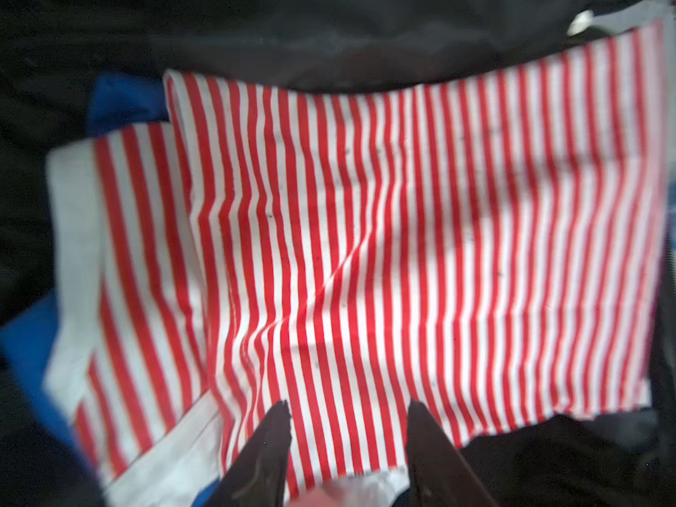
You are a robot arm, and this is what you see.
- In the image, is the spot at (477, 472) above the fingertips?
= no
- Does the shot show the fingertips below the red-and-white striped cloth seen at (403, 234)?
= yes
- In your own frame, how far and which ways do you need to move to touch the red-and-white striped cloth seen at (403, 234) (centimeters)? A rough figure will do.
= right 3; up 1; forward 10
